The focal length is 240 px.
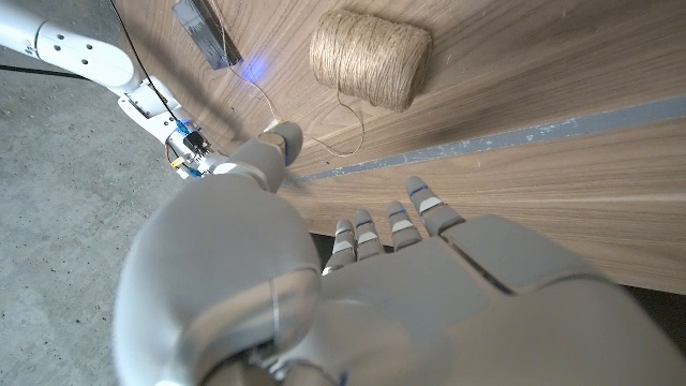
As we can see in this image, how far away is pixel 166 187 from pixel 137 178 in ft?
0.274

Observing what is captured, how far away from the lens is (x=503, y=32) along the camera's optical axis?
8.01 inches

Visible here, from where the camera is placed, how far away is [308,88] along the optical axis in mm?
369

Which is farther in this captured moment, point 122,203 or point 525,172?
point 122,203

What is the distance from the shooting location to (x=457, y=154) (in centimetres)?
31.7

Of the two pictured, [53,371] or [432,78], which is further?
[53,371]

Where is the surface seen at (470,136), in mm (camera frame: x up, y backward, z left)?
(70, -289, -160)

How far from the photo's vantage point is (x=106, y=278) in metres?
0.761

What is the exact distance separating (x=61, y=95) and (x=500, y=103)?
1087mm

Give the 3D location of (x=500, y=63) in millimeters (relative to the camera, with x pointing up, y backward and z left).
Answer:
(115, -220, -150)

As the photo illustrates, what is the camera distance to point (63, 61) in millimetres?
370

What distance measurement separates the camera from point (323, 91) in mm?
358

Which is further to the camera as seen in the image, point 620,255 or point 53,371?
point 53,371

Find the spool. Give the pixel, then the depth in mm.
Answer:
(372, 56), 219 mm

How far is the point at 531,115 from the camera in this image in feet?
0.782

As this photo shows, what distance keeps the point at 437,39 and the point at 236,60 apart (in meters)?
0.321

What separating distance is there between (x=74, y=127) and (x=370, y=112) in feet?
2.997

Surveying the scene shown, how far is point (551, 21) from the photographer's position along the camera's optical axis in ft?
0.603
